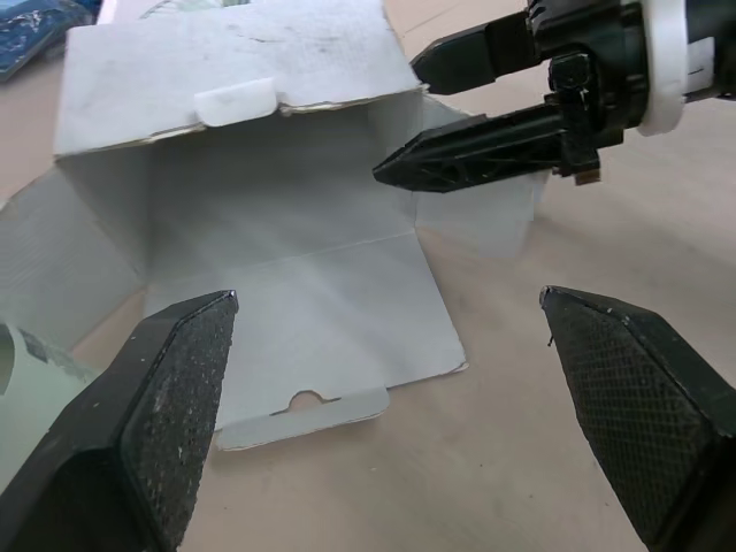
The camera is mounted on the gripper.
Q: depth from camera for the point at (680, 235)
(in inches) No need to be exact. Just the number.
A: 9
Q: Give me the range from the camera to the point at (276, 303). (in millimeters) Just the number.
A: 218
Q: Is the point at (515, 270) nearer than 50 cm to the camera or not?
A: Yes
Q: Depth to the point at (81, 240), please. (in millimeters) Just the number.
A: 186
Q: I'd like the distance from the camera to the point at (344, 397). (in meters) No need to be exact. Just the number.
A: 0.19
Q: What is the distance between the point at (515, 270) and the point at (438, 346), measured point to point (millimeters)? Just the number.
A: 59
